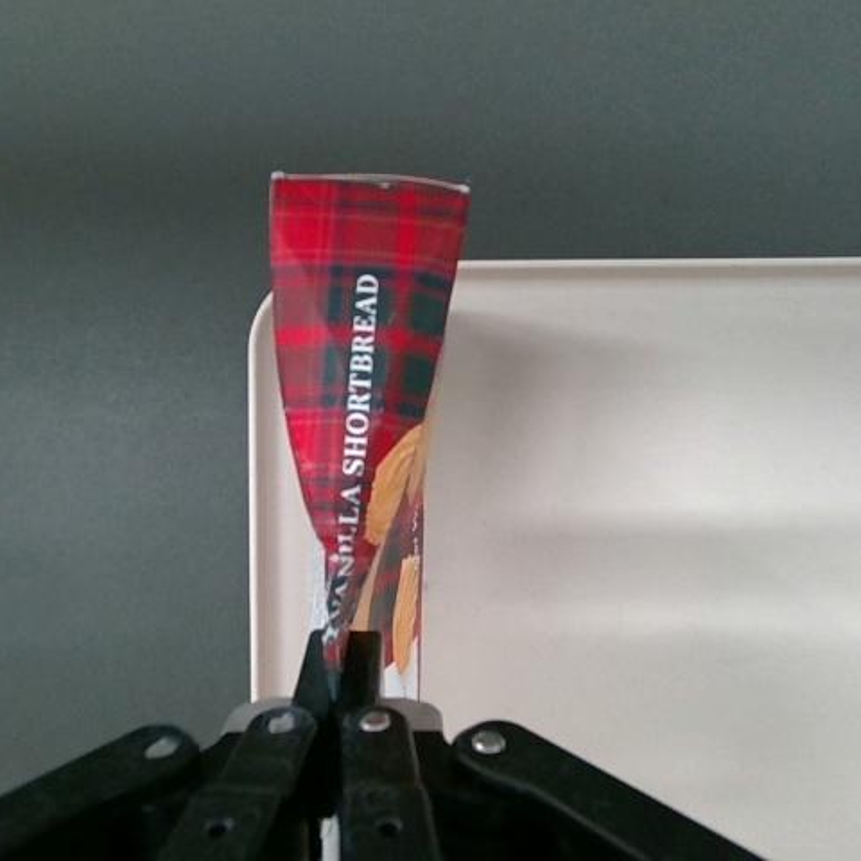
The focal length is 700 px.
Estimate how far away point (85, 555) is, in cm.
28.3
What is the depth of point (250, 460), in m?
0.277
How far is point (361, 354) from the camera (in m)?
0.141
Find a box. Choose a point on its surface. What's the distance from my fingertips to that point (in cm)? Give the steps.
Where the fingertips would meet: pixel (339, 662), depth: about 16.3 cm
Box: pixel (365, 404), depth: about 14.1 cm
Forward = object depth - fingertip depth = 14.1 - 16.3 = -2.2 cm
Right of the fingertips: about 0.7 cm
Down from the fingertips: about -6.0 cm
Straight-line distance = sqrt(forward^2 + right^2 + down^2) = sqrt((-2.2)^2 + 0.7^2 + (-6.0)^2) = 6.4 cm
